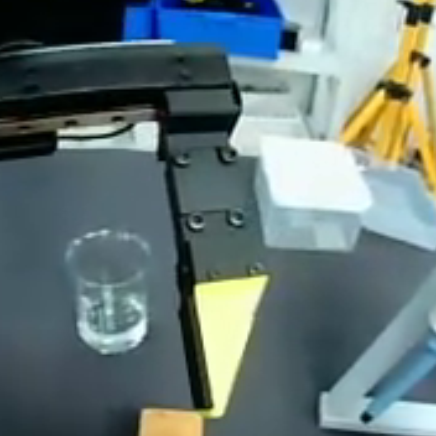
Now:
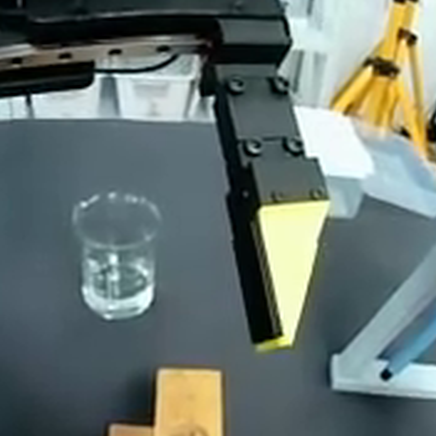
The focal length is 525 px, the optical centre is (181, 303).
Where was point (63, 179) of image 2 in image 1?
[60, 215]
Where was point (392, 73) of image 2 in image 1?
[405, 96]
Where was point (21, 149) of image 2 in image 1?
[21, 184]
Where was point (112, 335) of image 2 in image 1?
[107, 367]
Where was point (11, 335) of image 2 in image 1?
[8, 367]
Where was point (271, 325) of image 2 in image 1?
[204, 397]
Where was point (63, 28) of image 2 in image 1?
[16, 105]
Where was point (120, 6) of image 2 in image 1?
[70, 82]
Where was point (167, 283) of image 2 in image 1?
[159, 318]
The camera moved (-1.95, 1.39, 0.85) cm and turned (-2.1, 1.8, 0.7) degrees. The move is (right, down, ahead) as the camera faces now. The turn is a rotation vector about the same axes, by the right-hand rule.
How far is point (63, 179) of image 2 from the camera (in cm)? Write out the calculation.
In image 1: (60, 215)
Lens distortion: too large to triangulate
Depth ≈ 55.7 cm
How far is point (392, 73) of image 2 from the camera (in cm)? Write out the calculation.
In image 1: (405, 96)
Lens distortion: too large to triangulate
Depth ≈ 152.1 cm
